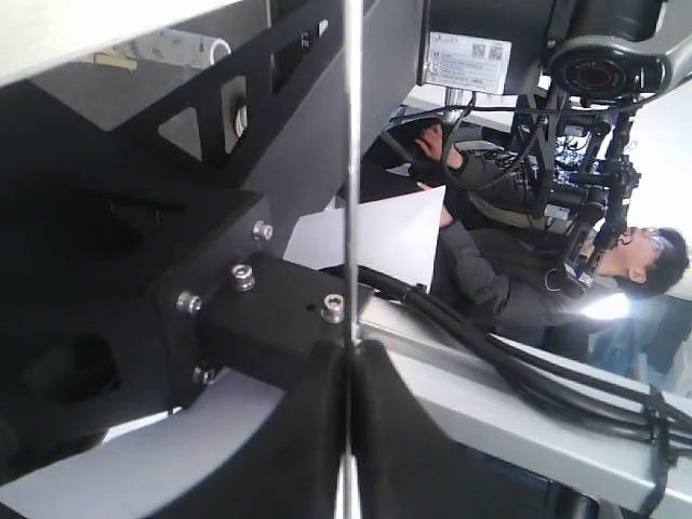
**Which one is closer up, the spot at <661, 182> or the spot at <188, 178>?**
The spot at <188, 178> is closest.

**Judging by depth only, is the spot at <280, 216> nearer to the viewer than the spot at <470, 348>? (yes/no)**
No

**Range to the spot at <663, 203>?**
It's 217.0 centimeters away.

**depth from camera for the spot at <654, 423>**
Close to 16.6 centimeters.

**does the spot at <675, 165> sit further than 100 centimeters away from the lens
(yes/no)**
Yes

